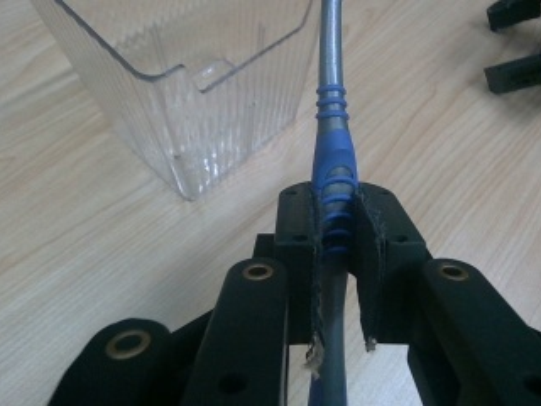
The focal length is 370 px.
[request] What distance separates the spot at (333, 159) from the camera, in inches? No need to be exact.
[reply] around 4 inches
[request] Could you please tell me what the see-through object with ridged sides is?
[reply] A clear plastic container
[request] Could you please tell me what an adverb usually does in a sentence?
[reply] An adverb usually modifies a verb, an adjective or another adverb.
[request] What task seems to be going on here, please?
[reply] Gripping a slim blue and grey object
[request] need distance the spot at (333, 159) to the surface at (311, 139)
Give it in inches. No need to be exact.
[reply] around 6 inches
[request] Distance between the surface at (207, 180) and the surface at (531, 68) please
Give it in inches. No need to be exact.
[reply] around 10 inches
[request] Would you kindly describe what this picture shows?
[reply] A black robotic gripper holds a blue and grey, pen-like object with raised rings above a light wood-grain surface, next to a clear plastic container.
